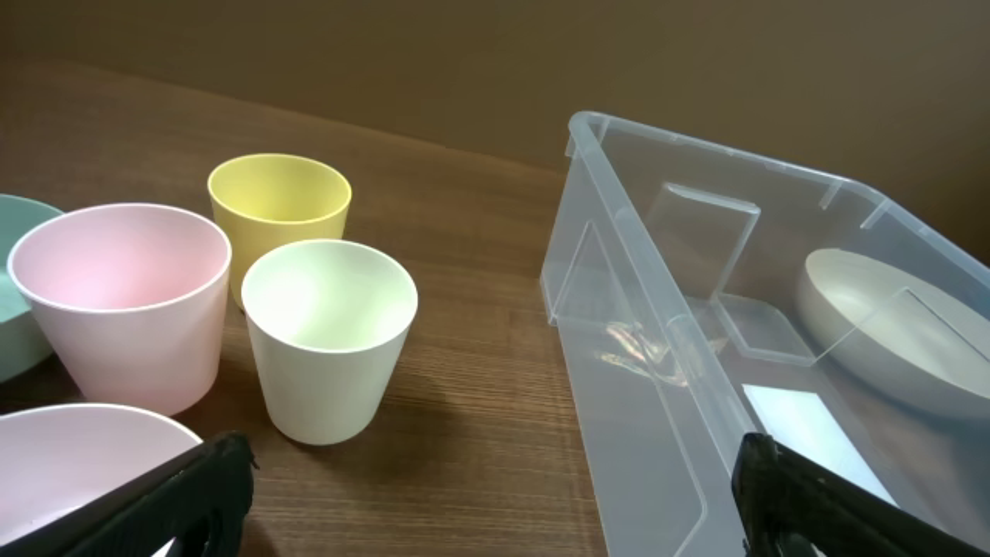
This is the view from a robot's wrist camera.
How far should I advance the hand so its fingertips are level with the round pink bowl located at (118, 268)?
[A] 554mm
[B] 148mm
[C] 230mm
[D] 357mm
[B] 148mm
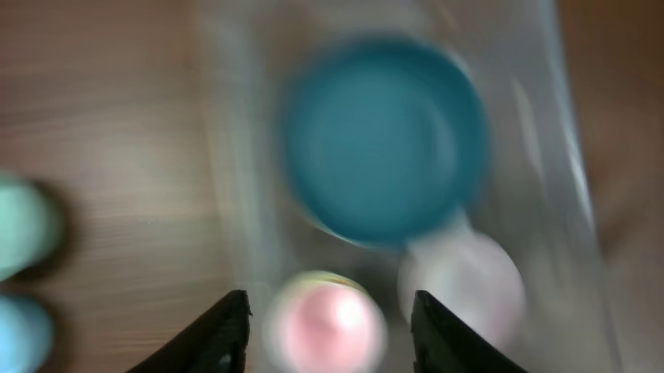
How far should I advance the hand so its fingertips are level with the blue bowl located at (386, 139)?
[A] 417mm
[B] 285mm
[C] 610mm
[B] 285mm
